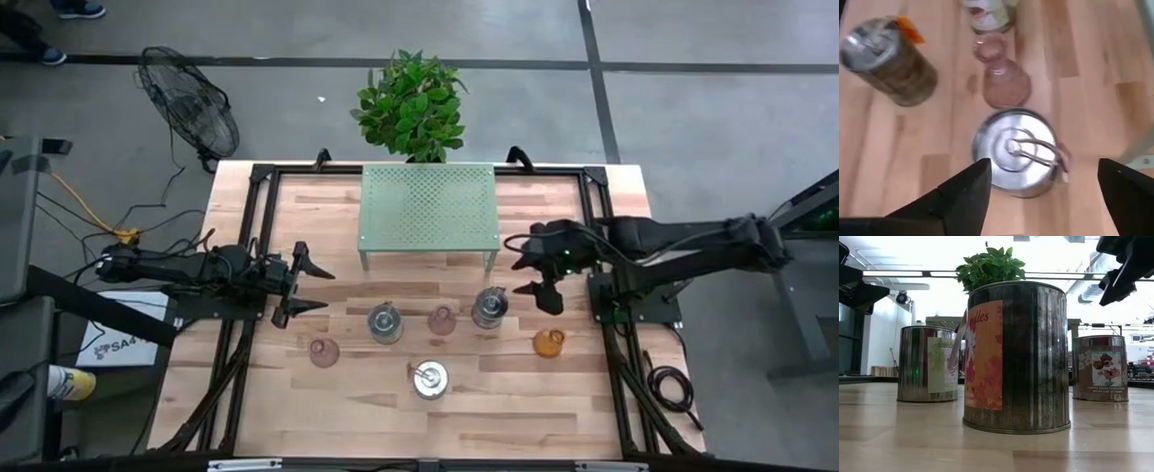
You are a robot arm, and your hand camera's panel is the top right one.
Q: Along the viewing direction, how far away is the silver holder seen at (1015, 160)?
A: From the viewpoint of this photo, the silver holder seen at (1015, 160) is 19.6 cm away.
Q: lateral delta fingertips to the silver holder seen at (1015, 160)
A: Centering the tool tip on the silver holder seen at (1015, 160) calls for a sideways translation of 1.9 cm to the left.
